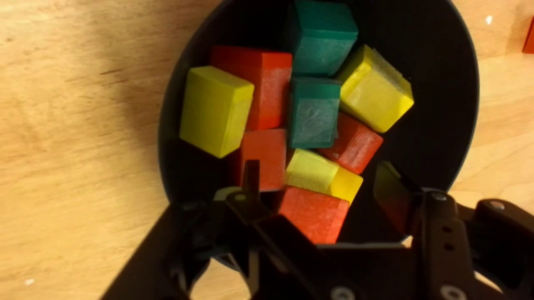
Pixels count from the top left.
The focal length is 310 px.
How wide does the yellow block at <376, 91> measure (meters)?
0.045
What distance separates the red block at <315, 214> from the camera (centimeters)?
18.7
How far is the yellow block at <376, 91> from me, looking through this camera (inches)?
6.9
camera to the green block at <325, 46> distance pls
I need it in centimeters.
16.5
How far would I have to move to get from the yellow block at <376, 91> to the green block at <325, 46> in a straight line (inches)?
1.6
